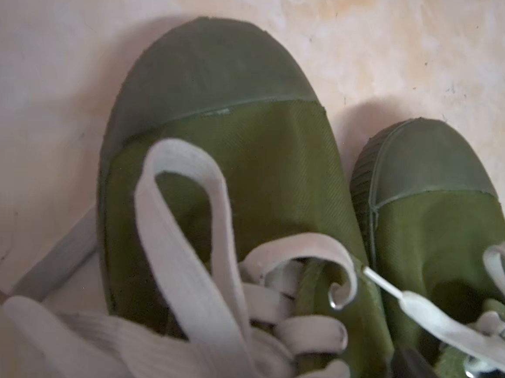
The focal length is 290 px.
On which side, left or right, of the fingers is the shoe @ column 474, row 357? right
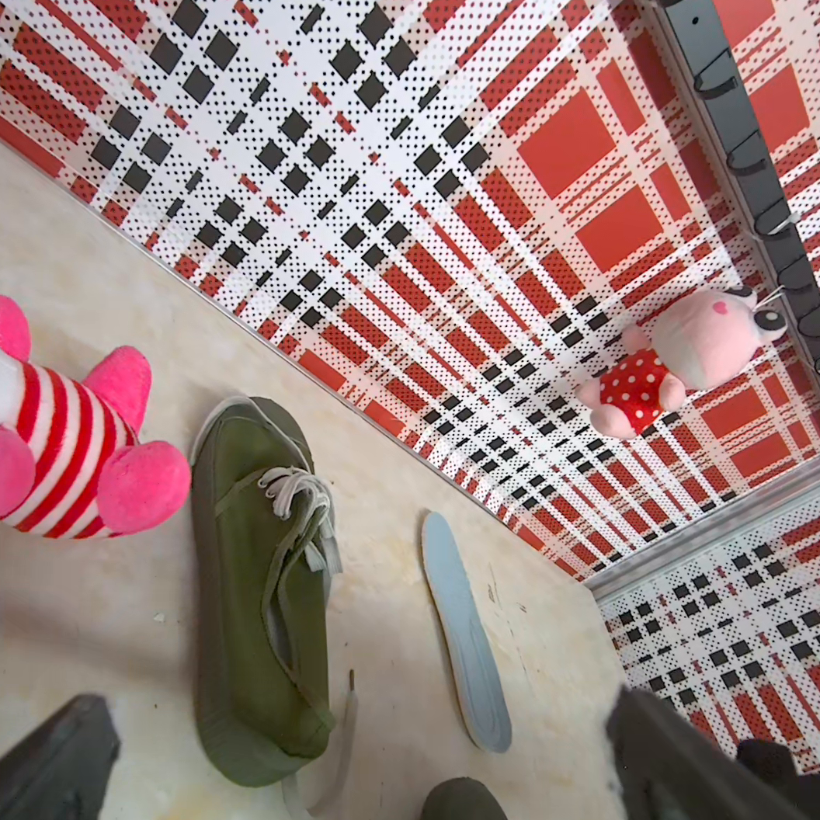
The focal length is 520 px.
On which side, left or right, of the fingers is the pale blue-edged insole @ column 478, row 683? right
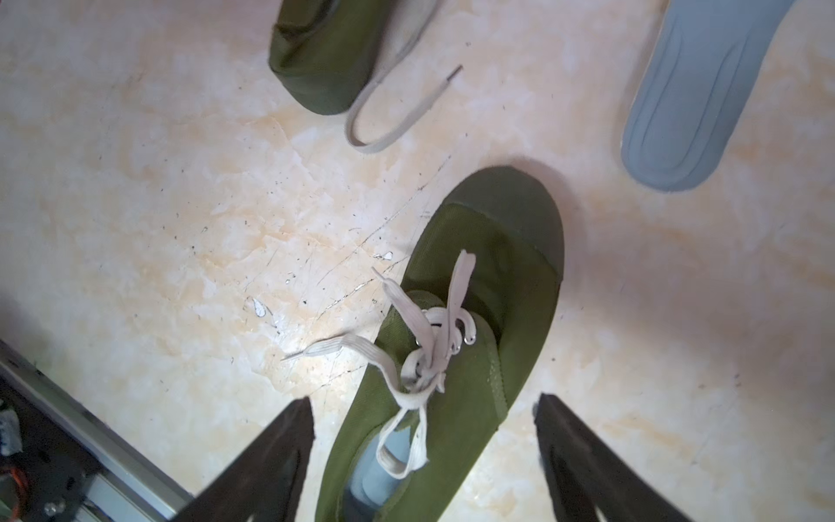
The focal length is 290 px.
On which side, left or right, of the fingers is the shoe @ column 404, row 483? left
